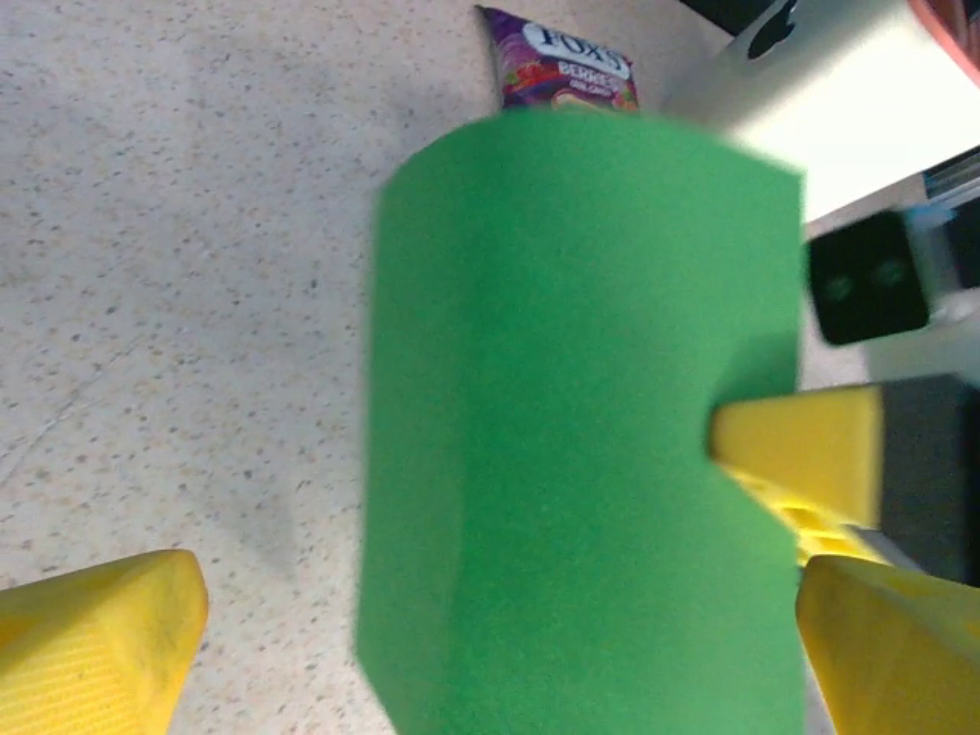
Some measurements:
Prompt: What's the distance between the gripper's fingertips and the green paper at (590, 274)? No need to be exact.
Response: about 8 cm

